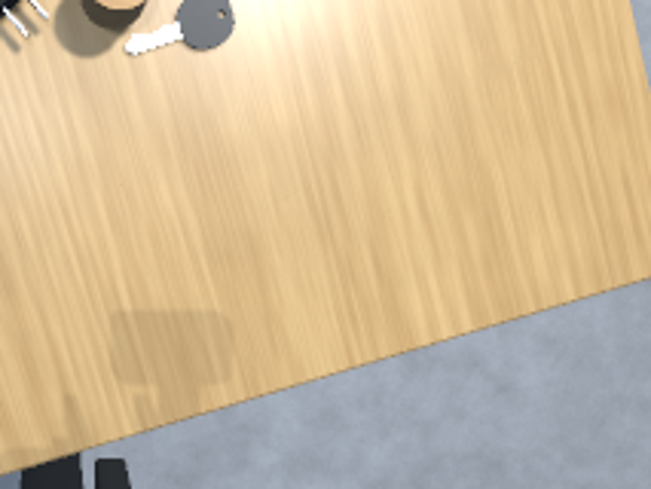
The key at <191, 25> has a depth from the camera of 35.6 cm.
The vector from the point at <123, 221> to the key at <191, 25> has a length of 10.3 cm.
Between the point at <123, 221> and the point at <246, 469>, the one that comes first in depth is the point at <123, 221>.
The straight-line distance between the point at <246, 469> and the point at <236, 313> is 101.2 cm.
